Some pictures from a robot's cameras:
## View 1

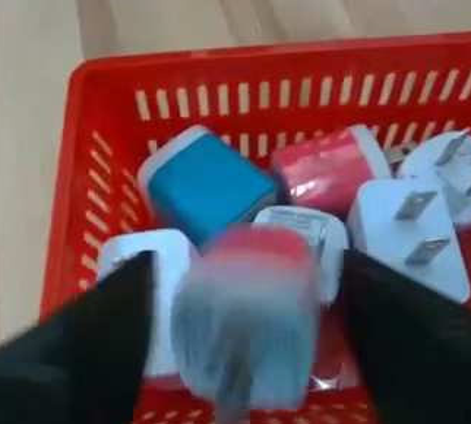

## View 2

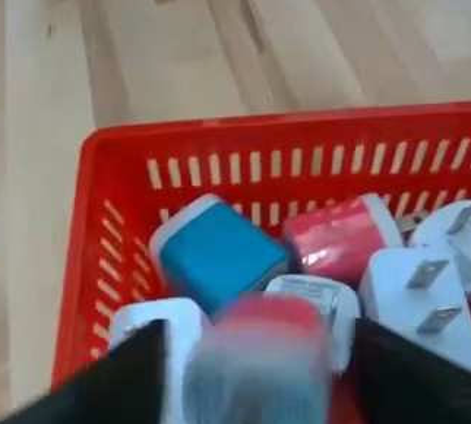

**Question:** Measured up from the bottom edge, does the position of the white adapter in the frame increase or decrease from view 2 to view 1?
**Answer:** Increase.

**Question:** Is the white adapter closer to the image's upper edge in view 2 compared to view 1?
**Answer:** No.

